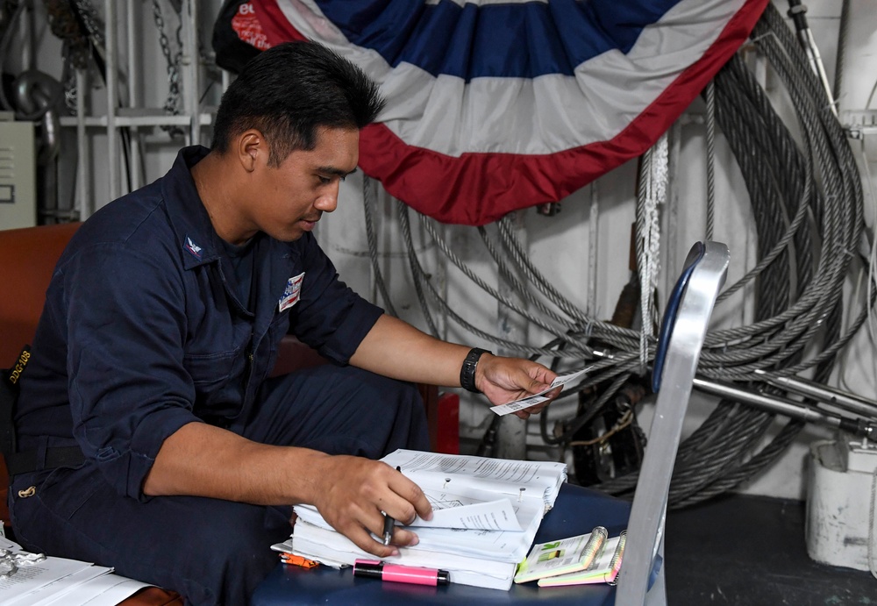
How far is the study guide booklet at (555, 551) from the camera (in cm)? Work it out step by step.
Opposite edges: (518, 568), (604, 543)
Physical size: about 11.1 cm
Size in the image = sqrt((604 - 518)^2 + (568 - 543)^2) = 90 px
Focal length: about 860 px
Distance from the camera = focal length * physical size / size in the image = 860 * 11.1 / 90 = 106.1 cm
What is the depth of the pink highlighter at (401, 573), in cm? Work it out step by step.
Opposite edges: (352, 567), (450, 580)
Physical size: about 11.7 cm
Size in the image = sqrt((450 - 352)^2 + (580 - 567)^2) = 99 px
Distance from the camera = focal length * physical size / size in the image = 860 * 11.7 / 99 = 101.6 cm
